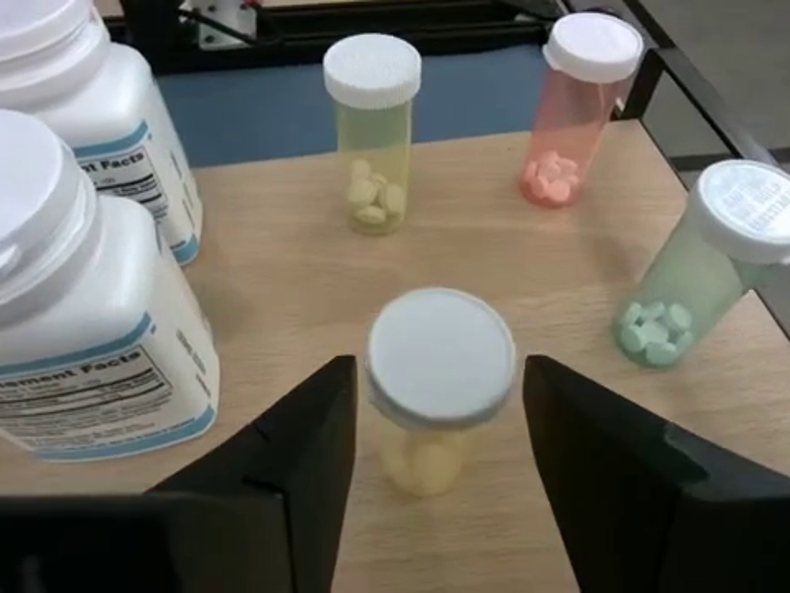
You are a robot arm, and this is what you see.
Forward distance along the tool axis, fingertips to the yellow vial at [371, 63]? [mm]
About 62 mm, forward only.

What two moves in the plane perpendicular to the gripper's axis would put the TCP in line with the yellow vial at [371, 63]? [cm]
You'd move 2.0 cm to the left and 6.3 cm up.

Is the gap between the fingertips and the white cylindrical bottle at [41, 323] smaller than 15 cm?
yes

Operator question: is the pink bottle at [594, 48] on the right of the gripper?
yes

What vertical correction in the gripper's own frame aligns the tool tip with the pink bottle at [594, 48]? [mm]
Shift 68 mm up.

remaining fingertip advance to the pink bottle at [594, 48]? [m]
0.074 m.

